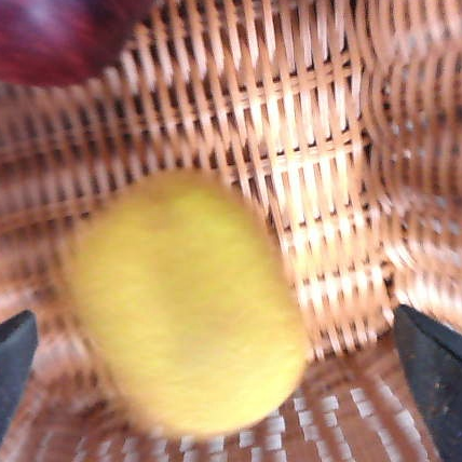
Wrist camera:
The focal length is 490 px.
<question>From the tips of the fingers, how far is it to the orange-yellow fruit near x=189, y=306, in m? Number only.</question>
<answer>0.012</answer>
